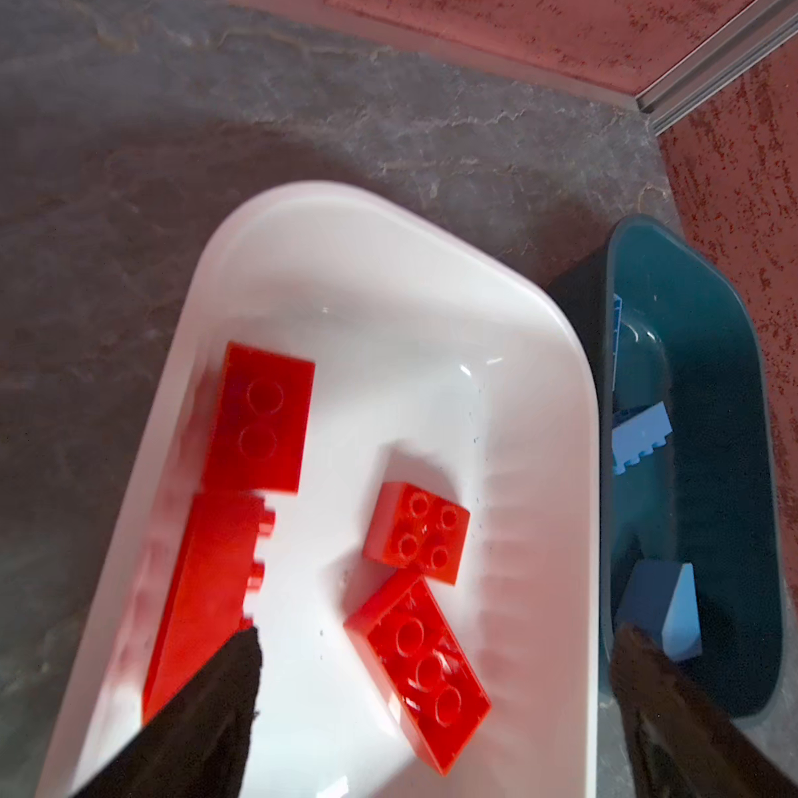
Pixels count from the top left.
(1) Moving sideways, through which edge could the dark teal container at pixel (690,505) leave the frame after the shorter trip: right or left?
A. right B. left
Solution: A
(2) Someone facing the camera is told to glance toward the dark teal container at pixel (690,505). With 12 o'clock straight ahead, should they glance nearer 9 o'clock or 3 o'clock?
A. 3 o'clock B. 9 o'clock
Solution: B
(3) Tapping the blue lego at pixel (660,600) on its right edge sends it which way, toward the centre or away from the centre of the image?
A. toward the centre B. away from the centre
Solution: A
